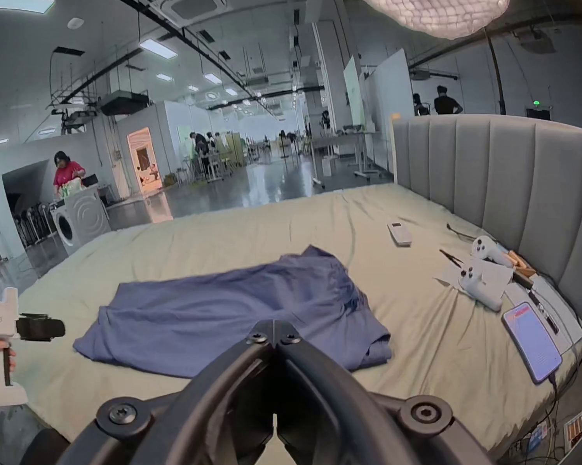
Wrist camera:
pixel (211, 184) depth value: 202.4 inches.
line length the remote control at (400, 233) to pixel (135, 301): 30.4 inches.
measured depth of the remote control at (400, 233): 24.2 inches.
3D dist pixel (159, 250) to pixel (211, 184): 187.8 inches.
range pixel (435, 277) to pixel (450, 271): 1.9 inches.
